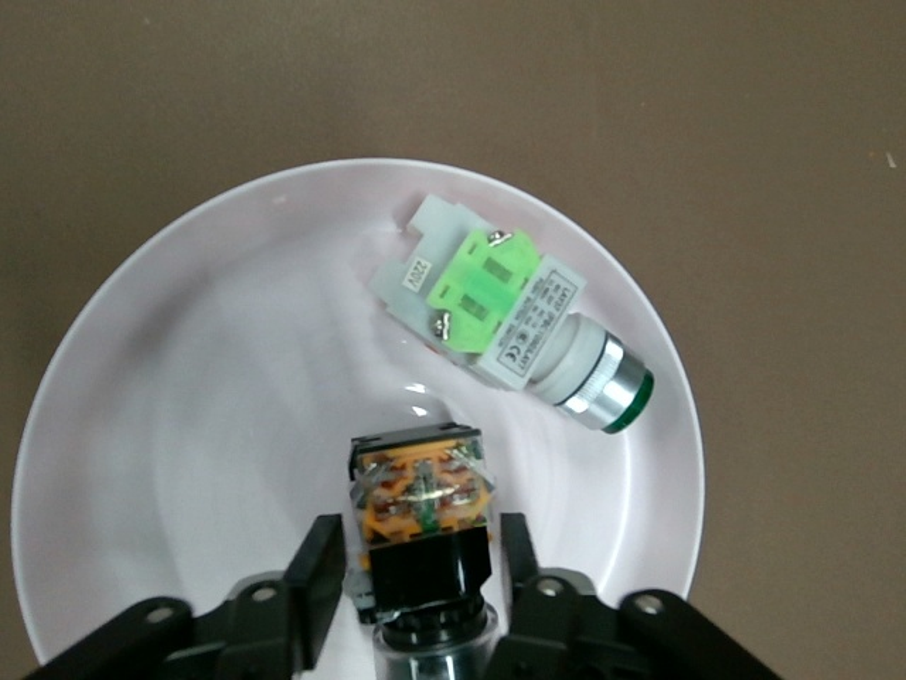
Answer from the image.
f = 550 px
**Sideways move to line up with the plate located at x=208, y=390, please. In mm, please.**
57 mm to the left

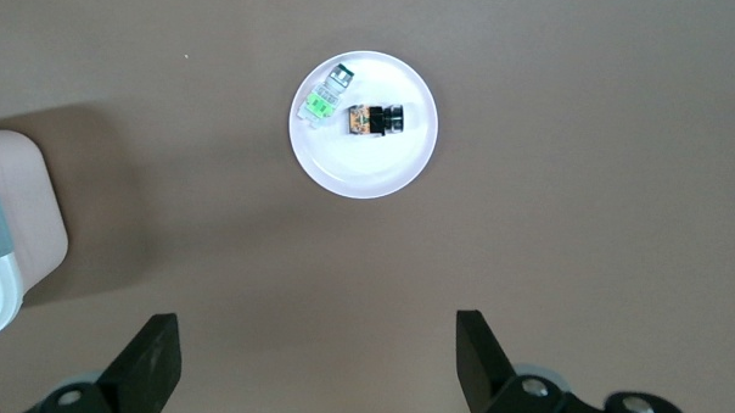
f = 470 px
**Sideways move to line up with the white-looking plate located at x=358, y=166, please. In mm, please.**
28 mm to the right

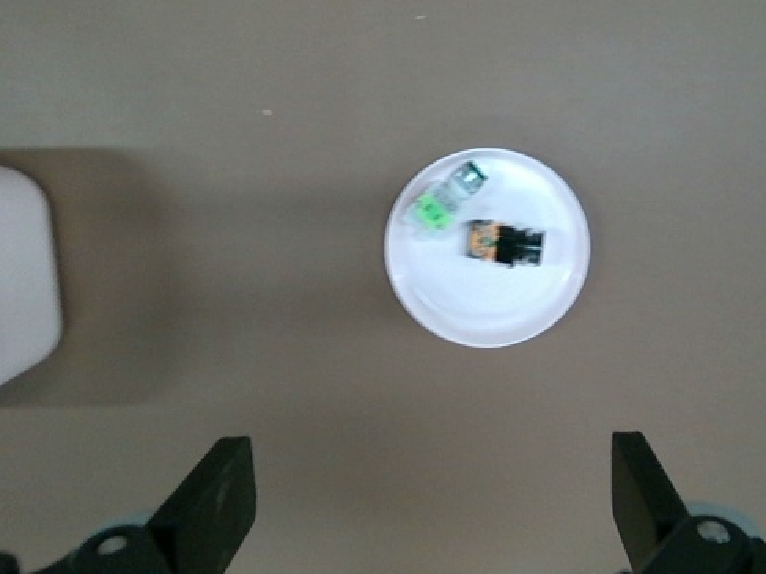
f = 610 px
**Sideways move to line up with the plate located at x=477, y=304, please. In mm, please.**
19 mm to the right

